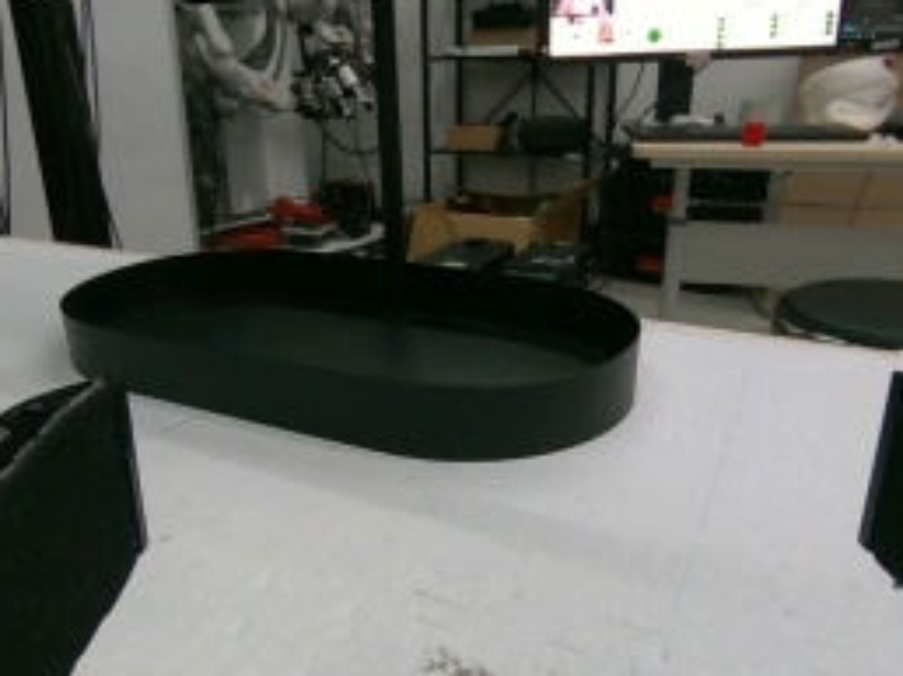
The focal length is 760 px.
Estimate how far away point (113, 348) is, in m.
0.341
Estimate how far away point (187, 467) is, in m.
0.281
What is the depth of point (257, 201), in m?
3.069
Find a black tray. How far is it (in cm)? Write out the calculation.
Pixel: (477, 369)
Edges: (66, 319), (632, 386)
Size in the image = sqrt((632 - 66)**2 + (386 - 319)**2) = 570 px
True size ~ 25.4 cm
Depth = focal length * true size / size in the image = 760 * 25.4 / 570 = 33.9 cm
